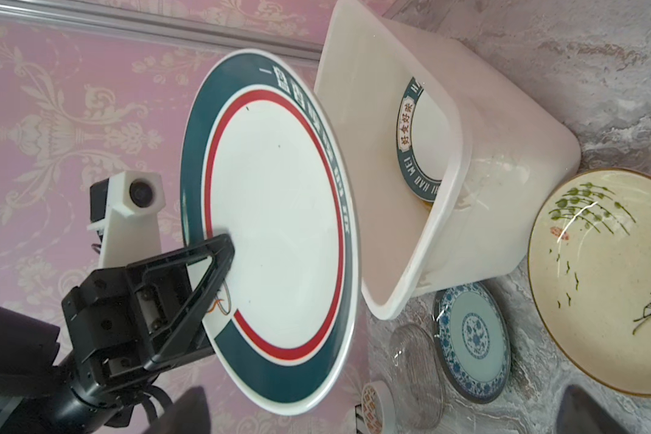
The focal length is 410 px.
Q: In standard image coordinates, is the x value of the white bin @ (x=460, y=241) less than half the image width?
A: no
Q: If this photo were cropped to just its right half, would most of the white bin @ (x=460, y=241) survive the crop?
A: yes
